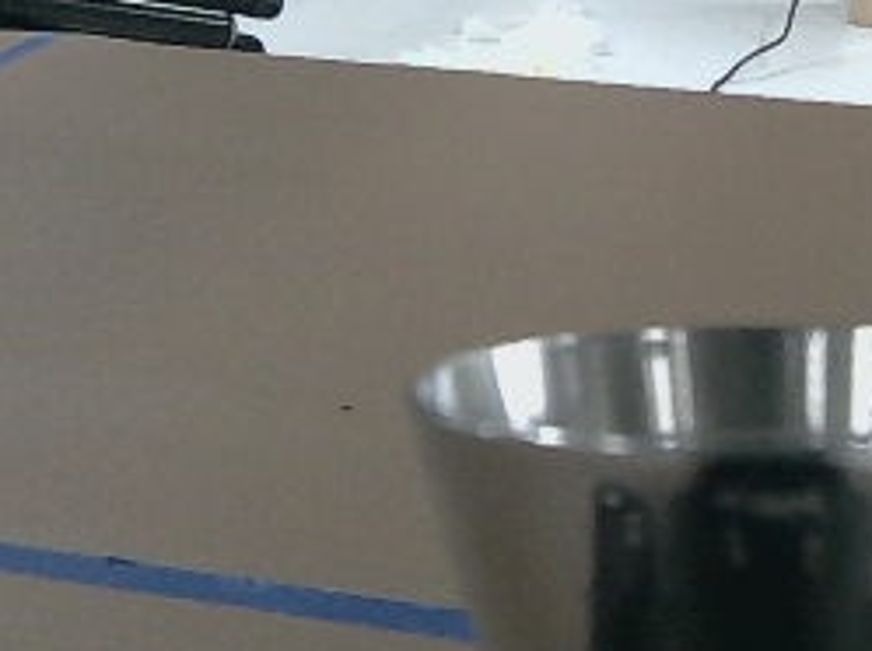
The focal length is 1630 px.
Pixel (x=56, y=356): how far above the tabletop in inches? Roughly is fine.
0 inches.
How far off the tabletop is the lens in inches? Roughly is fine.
10 inches.
